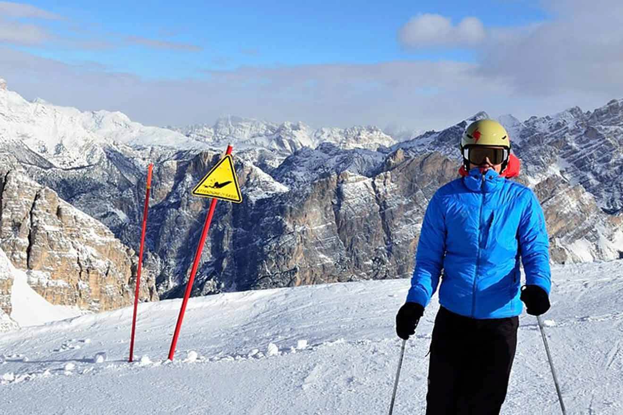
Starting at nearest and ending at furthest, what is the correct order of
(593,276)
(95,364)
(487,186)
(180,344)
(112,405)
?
(487,186)
(112,405)
(95,364)
(180,344)
(593,276)

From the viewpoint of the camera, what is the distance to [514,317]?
4.58 m

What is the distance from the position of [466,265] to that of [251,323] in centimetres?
1002

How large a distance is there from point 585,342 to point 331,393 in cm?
385

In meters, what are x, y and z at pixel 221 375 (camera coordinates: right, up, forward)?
(-1.25, -2.34, 8.59)

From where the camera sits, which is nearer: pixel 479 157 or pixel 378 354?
pixel 479 157

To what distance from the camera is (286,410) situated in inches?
281

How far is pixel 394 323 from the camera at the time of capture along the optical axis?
1195 centimetres

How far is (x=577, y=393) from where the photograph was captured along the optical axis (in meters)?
6.93

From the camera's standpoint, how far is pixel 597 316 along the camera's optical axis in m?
10.2

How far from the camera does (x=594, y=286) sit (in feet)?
45.2

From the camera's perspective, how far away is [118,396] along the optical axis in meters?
8.02

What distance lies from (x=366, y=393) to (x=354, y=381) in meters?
0.47

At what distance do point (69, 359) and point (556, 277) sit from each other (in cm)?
1115

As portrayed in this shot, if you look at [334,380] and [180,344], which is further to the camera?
[180,344]

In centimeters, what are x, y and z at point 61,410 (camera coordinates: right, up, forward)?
(-312, -252, 768)

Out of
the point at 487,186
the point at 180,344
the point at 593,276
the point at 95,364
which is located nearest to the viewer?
the point at 487,186

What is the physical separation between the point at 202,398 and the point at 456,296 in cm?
435

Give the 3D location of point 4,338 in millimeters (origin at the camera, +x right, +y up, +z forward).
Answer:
(-7308, -3117, 14711)

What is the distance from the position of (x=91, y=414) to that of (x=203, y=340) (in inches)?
201

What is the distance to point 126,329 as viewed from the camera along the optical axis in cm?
1434

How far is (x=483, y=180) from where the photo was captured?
4535 millimetres

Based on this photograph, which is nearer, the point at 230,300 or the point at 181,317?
the point at 181,317
